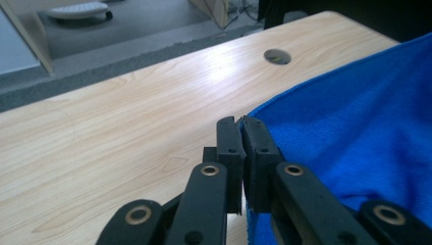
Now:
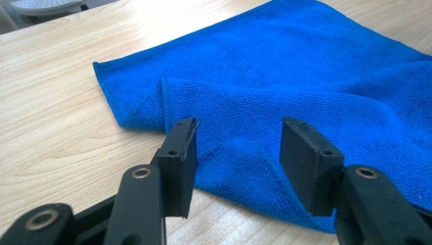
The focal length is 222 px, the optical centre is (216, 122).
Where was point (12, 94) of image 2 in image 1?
[87, 166]
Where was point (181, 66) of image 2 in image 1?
hidden
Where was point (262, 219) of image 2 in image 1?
out of view
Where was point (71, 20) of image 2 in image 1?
[128, 81]
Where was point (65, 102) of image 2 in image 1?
[133, 181]
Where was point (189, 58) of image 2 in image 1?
hidden
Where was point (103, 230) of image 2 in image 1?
on the gripper
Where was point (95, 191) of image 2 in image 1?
out of view
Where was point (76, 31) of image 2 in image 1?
[134, 95]
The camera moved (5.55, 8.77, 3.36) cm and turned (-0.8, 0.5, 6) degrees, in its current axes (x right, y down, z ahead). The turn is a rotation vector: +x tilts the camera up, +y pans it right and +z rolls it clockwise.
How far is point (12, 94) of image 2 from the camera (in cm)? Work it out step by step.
Same point in image 1: (87, 166)
Lens distortion: small
Corrected for the turn = (87, 166) rotated by (0.8, -0.5, -6) degrees = (90, 176)
Disparity in y = 176 - 94 = 82 px
Pixels from centre = 176 - 122 = 54 px
Depth = (focal length * move down - pixels from centre * move ahead) / disparity = (222 * 8.77 - 54 * 3.36) / 82 = (1946.94 - 181.44) / 82 = 1765.5 / 82 = 21.5 cm
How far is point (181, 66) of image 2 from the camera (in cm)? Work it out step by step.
Same point in image 1: hidden, so can't triangulate
Estimated depth ≈ 22.7 cm
